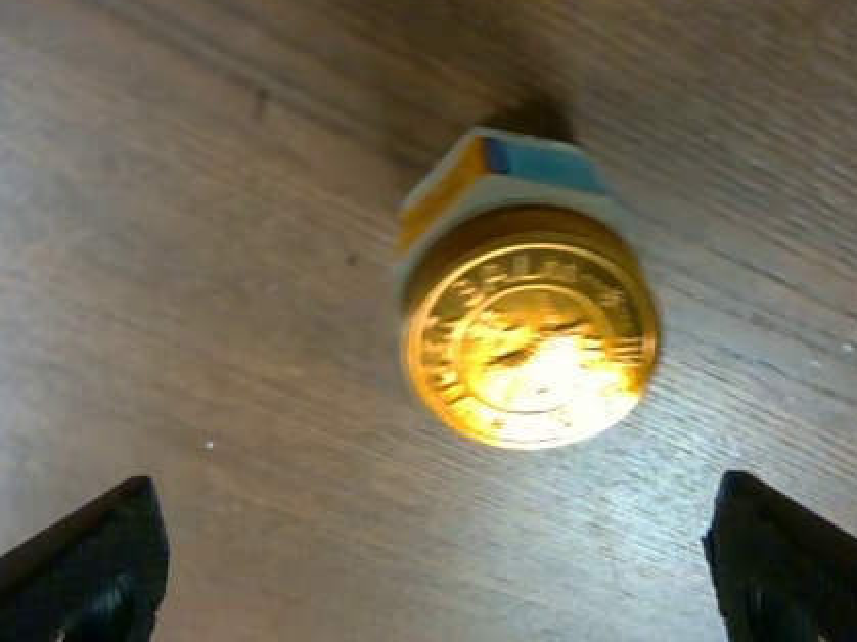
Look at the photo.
In this picture, the gold-lidded jar at 530,324 is left of the gripper or right? Use a full sentence.
With respect to the fingers, the gold-lidded jar at 530,324 is located on the right.
How far is the gold-lidded jar at 530,324 in front of your fingers, counting only the gripper's forward direction? Use a full sentence.
The forward offset of the gold-lidded jar at 530,324 from the gripper's fingertips along the gripper's pointing direction is 1.0 centimeters.
Report the gold-lidded jar at 530,324's offset above or below the gripper's aim line in the tool frame. Use a full sentence.
From the hand camera's perspective, the gold-lidded jar at 530,324 is offset from the gripper centerline by 2.5 centimeters up.
